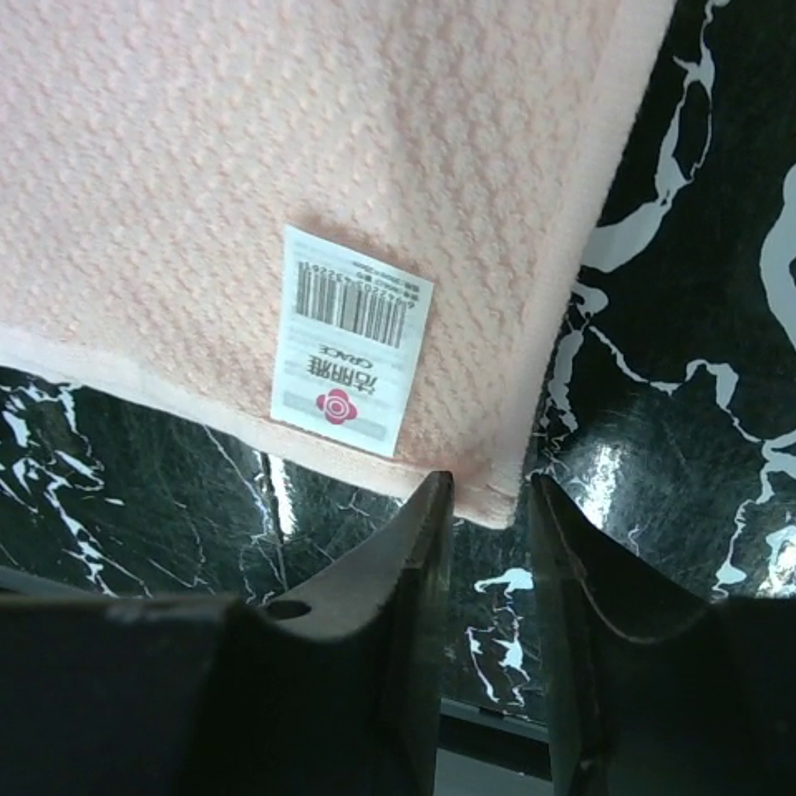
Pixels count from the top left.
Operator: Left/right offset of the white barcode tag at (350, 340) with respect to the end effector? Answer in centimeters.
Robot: Roughly 2.9 cm left for the white barcode tag at (350, 340).
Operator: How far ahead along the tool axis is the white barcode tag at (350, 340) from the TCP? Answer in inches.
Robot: About 0.6 in.
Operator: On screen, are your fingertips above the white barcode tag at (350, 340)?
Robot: No.
